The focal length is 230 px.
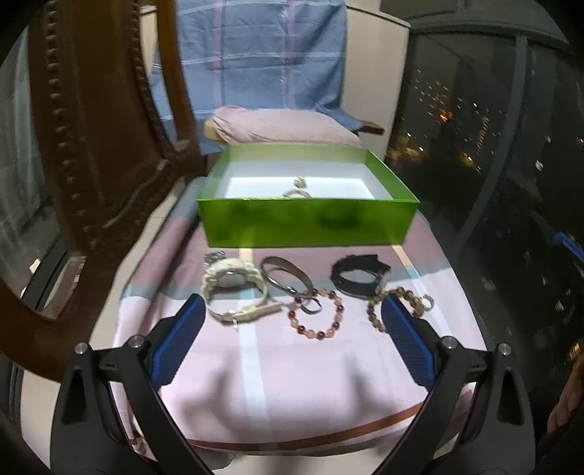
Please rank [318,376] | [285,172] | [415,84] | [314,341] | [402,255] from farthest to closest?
[415,84]
[285,172]
[402,255]
[314,341]
[318,376]

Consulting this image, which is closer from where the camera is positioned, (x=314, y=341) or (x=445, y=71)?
(x=314, y=341)

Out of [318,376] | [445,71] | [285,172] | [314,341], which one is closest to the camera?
[318,376]

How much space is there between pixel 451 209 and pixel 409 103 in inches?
25.37

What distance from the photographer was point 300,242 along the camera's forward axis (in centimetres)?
28.4

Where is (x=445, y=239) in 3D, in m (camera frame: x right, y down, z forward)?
(0.675, 0.034, 0.821)

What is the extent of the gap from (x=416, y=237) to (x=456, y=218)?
66.0cm

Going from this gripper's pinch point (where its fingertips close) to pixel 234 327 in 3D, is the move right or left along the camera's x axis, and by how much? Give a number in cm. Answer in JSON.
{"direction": "left", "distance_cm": 5.4}

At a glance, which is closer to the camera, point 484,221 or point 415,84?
point 484,221

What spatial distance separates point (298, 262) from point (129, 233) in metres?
0.19

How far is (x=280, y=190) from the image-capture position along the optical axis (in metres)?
0.40

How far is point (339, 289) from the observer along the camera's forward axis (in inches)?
9.36

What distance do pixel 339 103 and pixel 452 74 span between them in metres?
0.61

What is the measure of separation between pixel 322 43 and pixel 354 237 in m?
1.05

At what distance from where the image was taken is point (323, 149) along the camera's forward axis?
0.41 metres

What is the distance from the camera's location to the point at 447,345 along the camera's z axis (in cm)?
6.2

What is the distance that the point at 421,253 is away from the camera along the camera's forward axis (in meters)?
0.29

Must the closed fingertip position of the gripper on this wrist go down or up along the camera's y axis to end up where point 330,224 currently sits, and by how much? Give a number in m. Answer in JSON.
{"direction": "up", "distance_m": 0.043}

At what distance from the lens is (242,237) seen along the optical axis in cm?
27.1

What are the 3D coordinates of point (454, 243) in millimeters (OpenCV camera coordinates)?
(657, 49, 731)

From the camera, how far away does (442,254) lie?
0.28 metres

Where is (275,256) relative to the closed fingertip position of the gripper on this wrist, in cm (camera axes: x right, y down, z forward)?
(-2.1, -0.4, 14.5)

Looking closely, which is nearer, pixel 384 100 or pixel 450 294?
pixel 450 294

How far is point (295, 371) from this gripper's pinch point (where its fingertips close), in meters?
0.09

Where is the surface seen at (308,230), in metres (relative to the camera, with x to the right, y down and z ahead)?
(0.020, -0.001, 0.271)

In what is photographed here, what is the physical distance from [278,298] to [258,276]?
3.3 cm

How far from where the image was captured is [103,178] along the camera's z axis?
0.469 feet
